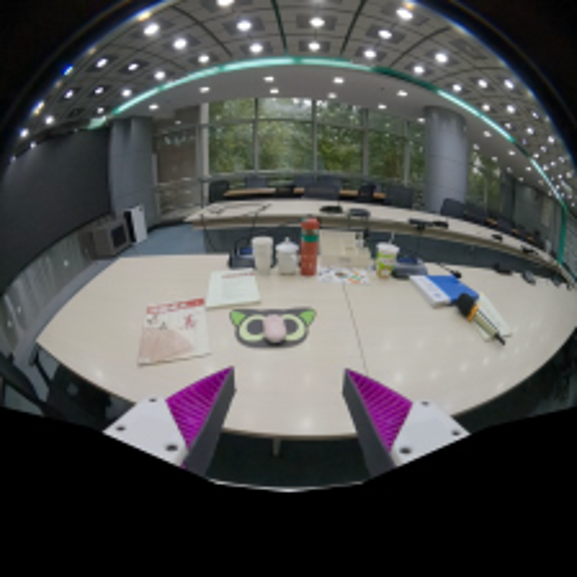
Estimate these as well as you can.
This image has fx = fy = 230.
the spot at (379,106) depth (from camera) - 3.59 m
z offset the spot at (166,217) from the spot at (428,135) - 1.79 m
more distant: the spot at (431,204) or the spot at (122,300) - The spot at (431,204)
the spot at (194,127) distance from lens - 3.97 m
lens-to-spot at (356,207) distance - 2.37 m
